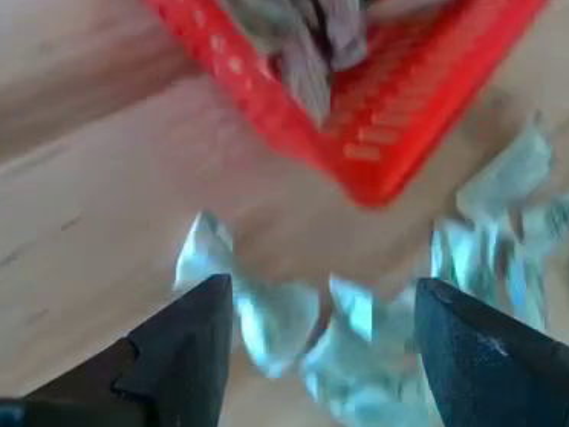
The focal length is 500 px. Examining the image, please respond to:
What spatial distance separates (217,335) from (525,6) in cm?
13.4

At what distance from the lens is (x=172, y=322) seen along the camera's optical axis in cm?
8.1

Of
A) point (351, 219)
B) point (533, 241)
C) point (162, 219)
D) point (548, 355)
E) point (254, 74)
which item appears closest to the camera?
point (548, 355)

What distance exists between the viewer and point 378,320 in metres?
0.194

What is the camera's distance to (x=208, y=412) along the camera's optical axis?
0.295 feet

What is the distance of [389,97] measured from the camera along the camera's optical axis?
0.154 m

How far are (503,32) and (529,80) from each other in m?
0.093

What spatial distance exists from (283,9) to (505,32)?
0.221 feet

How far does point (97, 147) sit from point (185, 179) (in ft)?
0.092

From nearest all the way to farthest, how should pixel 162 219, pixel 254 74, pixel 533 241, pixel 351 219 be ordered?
pixel 254 74
pixel 162 219
pixel 351 219
pixel 533 241

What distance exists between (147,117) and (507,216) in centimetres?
16.7

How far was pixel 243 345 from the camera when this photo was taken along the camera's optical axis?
17.2 centimetres

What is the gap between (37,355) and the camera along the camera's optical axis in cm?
14.2

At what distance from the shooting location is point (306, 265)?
181mm

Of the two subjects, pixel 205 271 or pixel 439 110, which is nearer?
pixel 439 110

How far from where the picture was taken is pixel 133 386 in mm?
61

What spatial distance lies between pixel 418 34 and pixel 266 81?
0.266 ft

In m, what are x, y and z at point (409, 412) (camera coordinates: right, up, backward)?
(0.050, -0.080, -0.197)

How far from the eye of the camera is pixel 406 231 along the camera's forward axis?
0.659 feet

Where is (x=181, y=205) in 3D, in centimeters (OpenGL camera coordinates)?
(-3.3, 0.2, -15.8)

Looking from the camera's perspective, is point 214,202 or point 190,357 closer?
point 190,357

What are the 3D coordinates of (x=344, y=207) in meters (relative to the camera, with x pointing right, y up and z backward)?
(0.023, 0.002, -0.186)

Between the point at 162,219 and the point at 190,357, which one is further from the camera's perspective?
the point at 162,219
